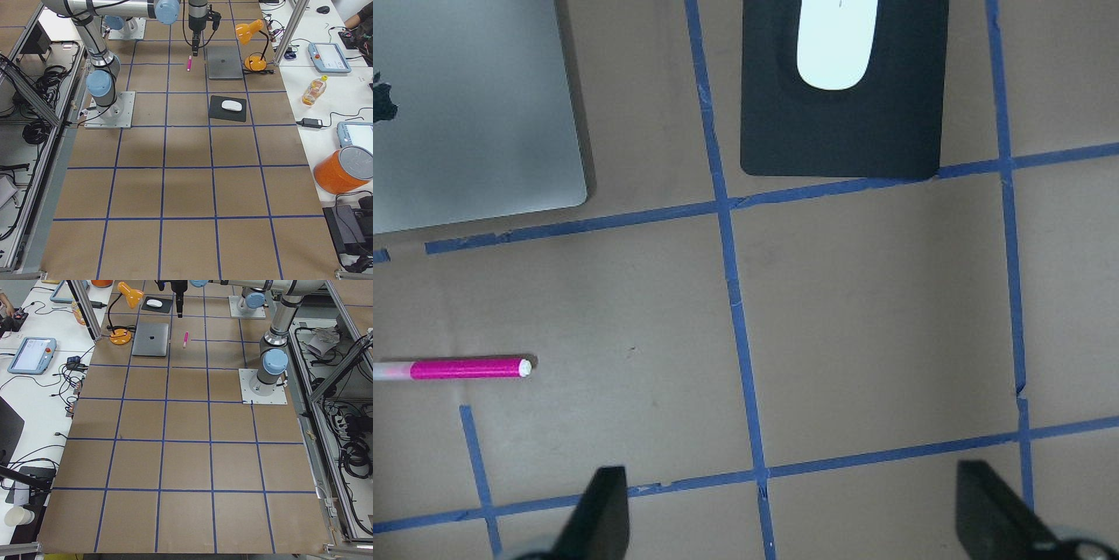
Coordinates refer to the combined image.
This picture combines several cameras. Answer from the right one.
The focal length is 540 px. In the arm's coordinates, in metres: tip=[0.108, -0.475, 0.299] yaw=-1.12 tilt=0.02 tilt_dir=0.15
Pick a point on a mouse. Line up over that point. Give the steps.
Mouse: pixel (837, 46)
Going straight down, the gripper lands at: (762, 320)
Gap right in the picture ≈ 0.062 m
Gap up in the picture ≈ 0.220 m
Picture right, in the arm's axes = (cos(yaw), sin(yaw)) = (cos(-1.12), sin(-1.12)) = (0.436, -0.900)
Picture up, in the arm's axes = (-sin(yaw), cos(yaw)) = (0.900, 0.436)
Move = gap right × picture right + gap up × picture up = 0.062 × (0.436, -0.900) + 0.220 × (0.900, 0.436) = (0.225, 0.040) m
Target = tip + move = (0.108, -0.475) + (0.225, 0.040) = (0.333, -0.435) m
Length of the move = √(0.225² + 0.040²) = 0.229 m
Lined up before the move (within 0.02 m)? 0.229 ≥ 0.02, so no
